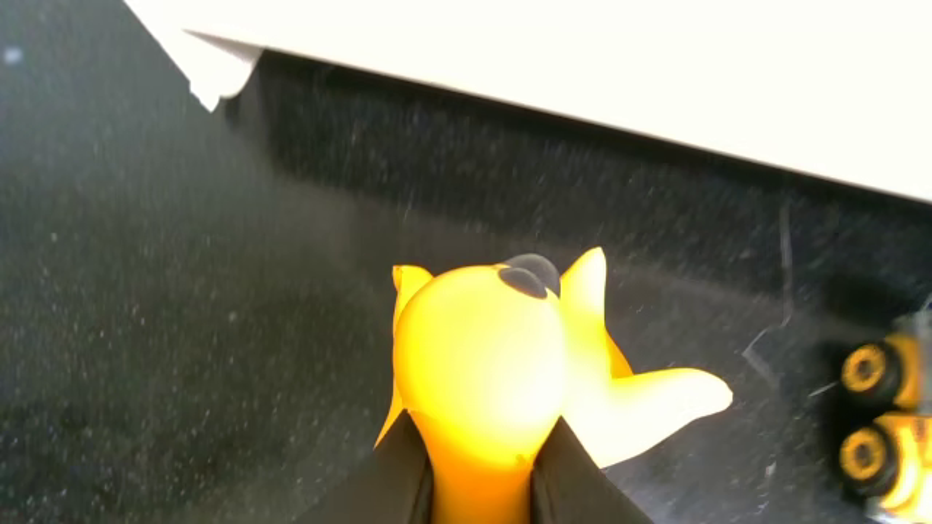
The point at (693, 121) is 4 inches above the table.
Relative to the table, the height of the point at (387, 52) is 4 inches.
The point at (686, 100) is 4 inches above the table.
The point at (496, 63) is 4 inches above the table.
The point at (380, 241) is 0 inches above the table.
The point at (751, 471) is 0 inches above the table.
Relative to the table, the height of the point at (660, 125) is 4 inches.
